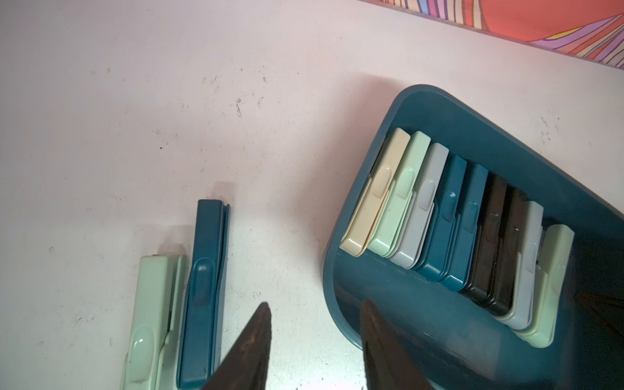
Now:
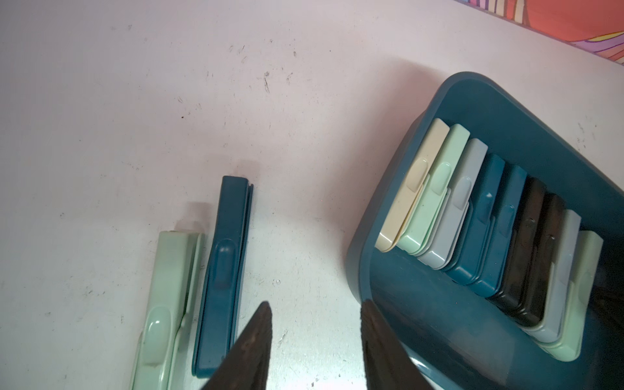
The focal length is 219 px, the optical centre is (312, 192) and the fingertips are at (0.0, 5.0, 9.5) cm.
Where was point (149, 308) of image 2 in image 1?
[133, 329]
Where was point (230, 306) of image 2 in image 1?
[210, 321]
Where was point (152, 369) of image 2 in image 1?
[138, 385]
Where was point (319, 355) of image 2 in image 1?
[302, 361]
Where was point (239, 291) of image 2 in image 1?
[218, 306]
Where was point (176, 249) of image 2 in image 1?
[157, 271]
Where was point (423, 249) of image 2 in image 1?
[393, 250]
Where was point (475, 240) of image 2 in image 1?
[441, 237]
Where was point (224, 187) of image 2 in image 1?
[200, 210]
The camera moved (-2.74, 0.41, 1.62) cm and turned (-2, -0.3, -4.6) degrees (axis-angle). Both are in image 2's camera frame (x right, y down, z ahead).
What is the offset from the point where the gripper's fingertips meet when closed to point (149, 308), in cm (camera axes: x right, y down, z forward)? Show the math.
Same point in image 1: (133, 329)
Lens distortion: small
With the camera's turn undone = (133, 329) rotated by (2, 0.3, 4.6) degrees = (129, 304)
Disparity in x = 129 - 149 = -20 px
Pixels from centre = 129 - 312 = -183 px
Depth = (focal length * move right - pixels from centre * move ahead) / disparity = (219 * (-2.74) - (-183) * 1.62) / (-20) = (-600.06 - (-296.46)) / (-20) = -303.6 / (-20) = 15.2 cm
Right of the camera ~ -11.4 cm
Down from the camera ~ 7.6 cm
Offset = (right, down, depth) - fingertips = (-11.4, 7.6, 15.2) - (0.0, 5.0, 9.5) = (-11.4, 2.6, 5.7) cm
Between the fingers? no
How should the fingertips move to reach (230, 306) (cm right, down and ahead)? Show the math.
Same point in image 1: (210, 321)
Lens distortion: small
With the camera's turn undone = (210, 321) rotated by (2, 0.3, 4.6) degrees = (204, 302)
Disparity in x = 204 - 230 = -26 px
Pixels from centre = 204 - 312 = -108 px
Depth = (focal length * move right - pixels from centre * move ahead) / disparity = (219 * (-2.74) - (-108) * 1.62) / (-26) = (-600.06 - (-174.96)) / (-26) = -425.1 / (-26) = 16.4 cm
Right of the camera ~ -6.1 cm
Down from the camera ~ 8.0 cm
Offset = (right, down, depth) - fingertips = (-6.1, 8.0, 16.4) - (0.0, 5.0, 9.5) = (-6.1, 3.0, 6.9) cm
Between the fingers? no
